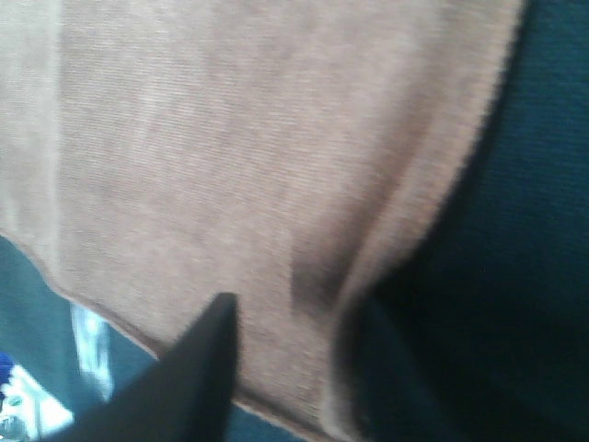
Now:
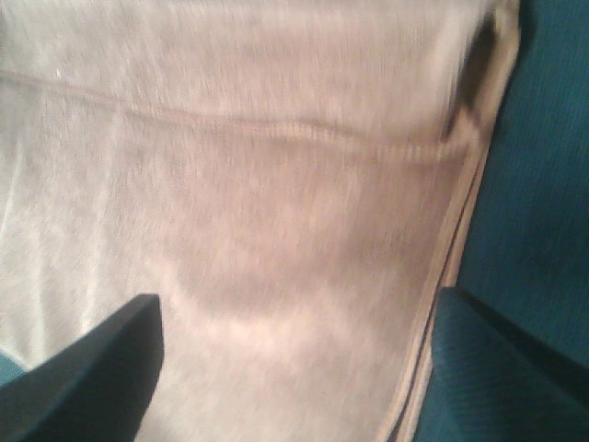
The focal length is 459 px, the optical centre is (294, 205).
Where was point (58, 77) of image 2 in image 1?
out of view
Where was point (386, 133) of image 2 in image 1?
out of view
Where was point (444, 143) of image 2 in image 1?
out of view
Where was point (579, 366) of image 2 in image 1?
on the gripper
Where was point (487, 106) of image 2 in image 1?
out of view
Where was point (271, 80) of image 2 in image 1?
out of view
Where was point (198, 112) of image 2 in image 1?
out of view
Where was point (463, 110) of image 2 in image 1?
out of view
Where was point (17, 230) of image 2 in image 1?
out of view
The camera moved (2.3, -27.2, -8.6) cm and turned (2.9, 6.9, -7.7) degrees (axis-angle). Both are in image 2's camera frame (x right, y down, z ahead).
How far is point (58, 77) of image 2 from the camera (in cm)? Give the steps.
Same point in image 1: out of view, so can't triangulate
Depth ≈ 29.2 cm
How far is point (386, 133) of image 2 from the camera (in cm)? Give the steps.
Same point in image 1: out of view, so can't triangulate
Depth ≈ 17.9 cm
